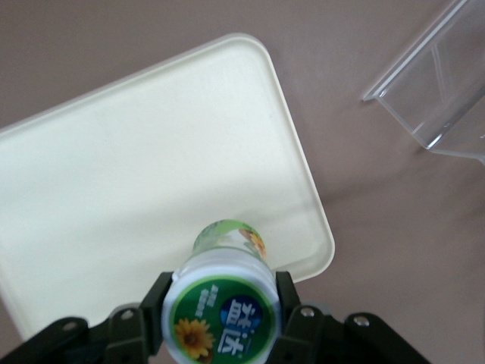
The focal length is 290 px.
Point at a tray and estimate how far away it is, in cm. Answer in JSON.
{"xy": [136, 174], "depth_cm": 32.4}
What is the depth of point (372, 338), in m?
0.089
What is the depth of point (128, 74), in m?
0.312
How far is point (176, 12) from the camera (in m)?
0.301
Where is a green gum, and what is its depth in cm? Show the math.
Location: (225, 297)
Edges: (167, 291), (276, 291)
Span in pixels = 276 - 167 = 109 px
Actual span: about 4.6 cm
Distance from the camera = focal length * actual span / span in pixels = 290 * 4.6 / 109 = 12.2 cm
